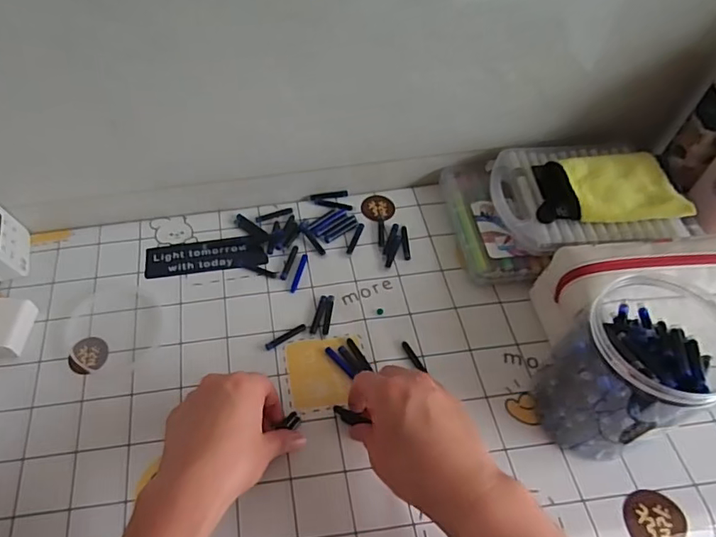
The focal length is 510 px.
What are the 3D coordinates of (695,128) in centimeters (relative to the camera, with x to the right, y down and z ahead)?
(37.0, -15.7, 62.7)

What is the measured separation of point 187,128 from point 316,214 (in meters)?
0.180

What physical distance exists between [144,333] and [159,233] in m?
0.137

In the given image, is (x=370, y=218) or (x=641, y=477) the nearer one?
(x=641, y=477)

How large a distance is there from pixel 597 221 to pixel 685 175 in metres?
0.161

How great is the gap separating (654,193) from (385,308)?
12.13 inches

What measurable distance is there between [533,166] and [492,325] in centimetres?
20.0

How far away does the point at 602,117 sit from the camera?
2.095 feet

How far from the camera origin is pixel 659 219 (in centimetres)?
59.3

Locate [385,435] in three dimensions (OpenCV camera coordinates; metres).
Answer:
(0.019, 0.126, 0.396)

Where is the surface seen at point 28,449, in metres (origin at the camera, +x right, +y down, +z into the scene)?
(-0.307, 0.169, 0.444)

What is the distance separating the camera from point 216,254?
1.926 feet

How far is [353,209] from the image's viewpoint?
2.087 feet

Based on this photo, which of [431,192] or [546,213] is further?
[431,192]

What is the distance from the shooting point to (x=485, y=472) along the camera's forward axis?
369mm

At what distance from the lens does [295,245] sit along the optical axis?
23.48 inches

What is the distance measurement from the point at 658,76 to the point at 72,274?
0.690 m

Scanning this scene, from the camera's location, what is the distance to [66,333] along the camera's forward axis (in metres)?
0.509

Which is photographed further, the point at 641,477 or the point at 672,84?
the point at 672,84

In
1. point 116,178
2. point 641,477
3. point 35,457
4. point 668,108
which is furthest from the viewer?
point 668,108

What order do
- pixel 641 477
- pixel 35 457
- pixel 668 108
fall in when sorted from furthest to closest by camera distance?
pixel 668 108 → pixel 641 477 → pixel 35 457

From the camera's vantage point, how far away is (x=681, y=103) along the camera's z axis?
64.1 cm

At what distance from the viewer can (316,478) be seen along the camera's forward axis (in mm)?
457
